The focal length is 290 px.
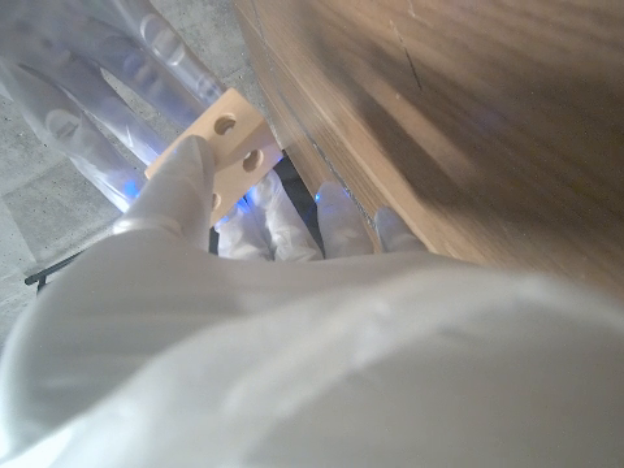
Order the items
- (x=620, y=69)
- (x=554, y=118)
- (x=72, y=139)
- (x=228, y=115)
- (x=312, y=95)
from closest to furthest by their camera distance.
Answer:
(x=620, y=69), (x=554, y=118), (x=228, y=115), (x=72, y=139), (x=312, y=95)

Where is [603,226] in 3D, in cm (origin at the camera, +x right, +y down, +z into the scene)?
(9.6, -0.2, 10.2)

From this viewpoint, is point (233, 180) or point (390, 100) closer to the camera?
point (233, 180)

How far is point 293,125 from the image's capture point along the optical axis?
542 millimetres

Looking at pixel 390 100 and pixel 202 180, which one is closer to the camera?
pixel 202 180

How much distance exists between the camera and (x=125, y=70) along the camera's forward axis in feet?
0.588

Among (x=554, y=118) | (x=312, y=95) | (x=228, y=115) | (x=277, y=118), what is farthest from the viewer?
(x=277, y=118)

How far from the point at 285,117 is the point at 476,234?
49.8cm

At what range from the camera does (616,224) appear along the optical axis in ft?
0.321

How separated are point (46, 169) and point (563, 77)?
0.913 metres

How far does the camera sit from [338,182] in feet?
1.331

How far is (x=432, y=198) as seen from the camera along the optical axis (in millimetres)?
196

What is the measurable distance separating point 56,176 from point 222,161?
2.650ft

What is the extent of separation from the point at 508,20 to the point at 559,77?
0.080ft

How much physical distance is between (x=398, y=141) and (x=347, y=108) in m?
0.079

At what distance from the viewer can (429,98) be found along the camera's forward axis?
155 mm

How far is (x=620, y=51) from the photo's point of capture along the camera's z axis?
80 mm

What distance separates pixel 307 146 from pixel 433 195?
0.345 meters

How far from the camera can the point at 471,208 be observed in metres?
0.164

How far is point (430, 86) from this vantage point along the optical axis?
0.495 ft

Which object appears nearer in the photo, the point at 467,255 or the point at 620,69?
the point at 620,69

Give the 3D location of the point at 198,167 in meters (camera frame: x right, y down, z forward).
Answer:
(-0.043, -0.023, 0.106)

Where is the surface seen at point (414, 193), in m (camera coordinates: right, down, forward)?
(0.074, -0.027, 0.217)
